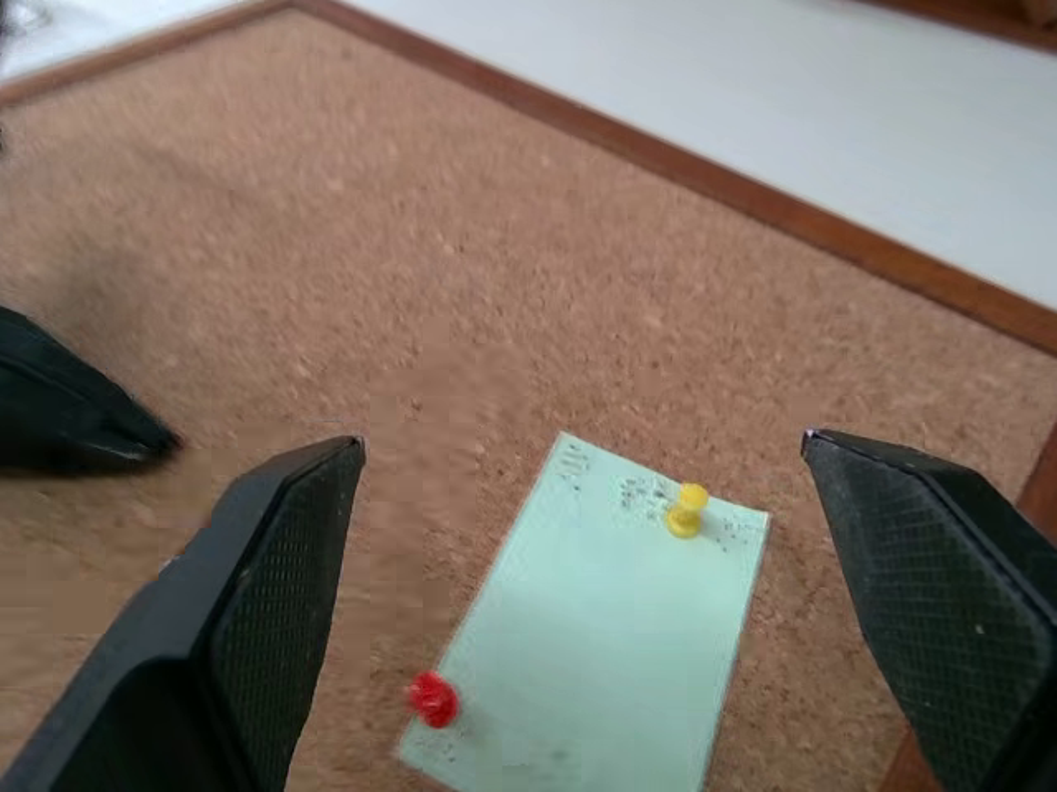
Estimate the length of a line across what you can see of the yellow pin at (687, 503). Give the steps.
True size ≈ 1.2 cm
Edges: (678, 537), (693, 484)
Apparent size = √((693 - 678)² + (537 - 484)²) = 55 px
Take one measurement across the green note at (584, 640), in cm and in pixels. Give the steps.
True size ≈ 5.0 cm
Edges: (478, 598), (723, 696)
Apparent size = √((723 - 478)² + (696 - 598)²) = 264 px
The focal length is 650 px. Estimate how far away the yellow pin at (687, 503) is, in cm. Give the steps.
Depth = focal length × true size / apparent size = 650 × 1.2 / 55 = 14.2 cm
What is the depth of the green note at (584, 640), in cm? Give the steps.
Depth = focal length × true size / apparent size = 650 × 5.0 / 264 = 12.3 cm
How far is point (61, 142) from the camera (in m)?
0.24
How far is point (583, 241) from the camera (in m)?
0.20
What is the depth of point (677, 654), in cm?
12.6
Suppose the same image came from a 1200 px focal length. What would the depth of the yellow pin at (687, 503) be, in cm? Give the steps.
Depth = focal length × true size / apparent size = 1200 × 1.2 / 55 = 26.2 cm
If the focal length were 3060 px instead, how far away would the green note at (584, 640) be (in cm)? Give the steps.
Depth = focal length × true size / apparent size = 3060 × 5.0 / 264 = 58.0 cm
